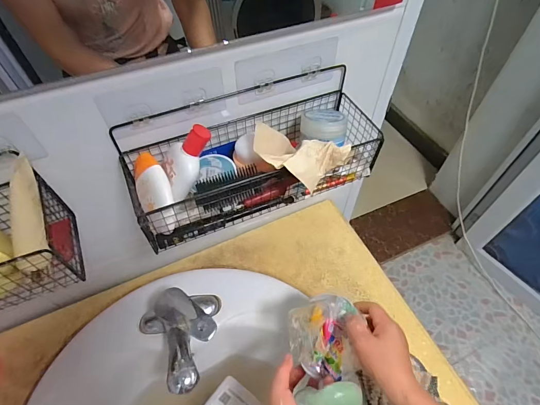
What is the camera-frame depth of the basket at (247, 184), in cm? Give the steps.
Edges: (130, 201), (377, 125)
Physical size across the line of sight ≈ 32.6 cm
Apparent size = √((377 - 130)² + (201 - 125)²) = 258 px
Focal length ≈ 320 px
Depth = focal length × physical size / apparent size = 320 × 32.6 / 258 = 40.4 cm
